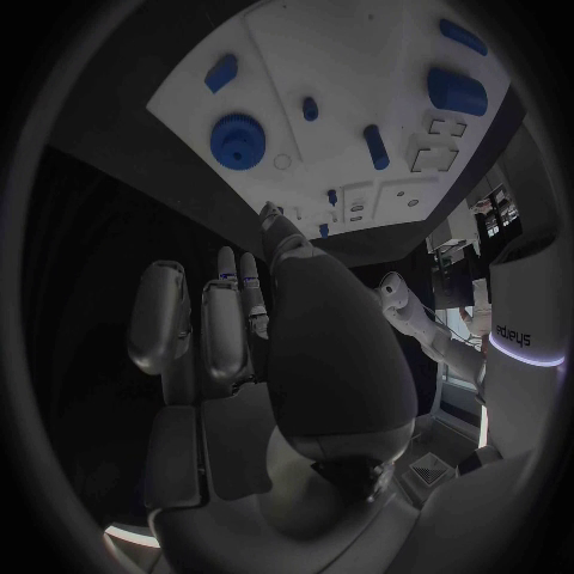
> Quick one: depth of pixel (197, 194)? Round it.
The depth is 22 centimeters.
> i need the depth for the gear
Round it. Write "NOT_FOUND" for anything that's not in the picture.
About 13 centimeters.
